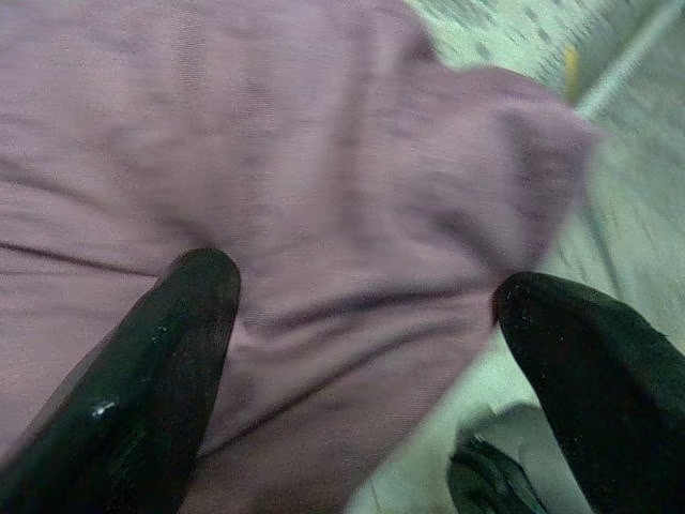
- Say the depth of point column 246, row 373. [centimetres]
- Somewhere near 9.6 cm.
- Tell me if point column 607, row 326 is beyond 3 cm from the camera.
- yes
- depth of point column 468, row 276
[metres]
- It's about 0.103 m away.
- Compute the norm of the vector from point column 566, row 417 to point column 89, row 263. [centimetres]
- Just about 10.4 cm.
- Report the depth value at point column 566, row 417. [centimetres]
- 7.7 cm.
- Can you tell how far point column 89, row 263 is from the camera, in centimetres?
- Point column 89, row 263 sits about 9.8 cm away.
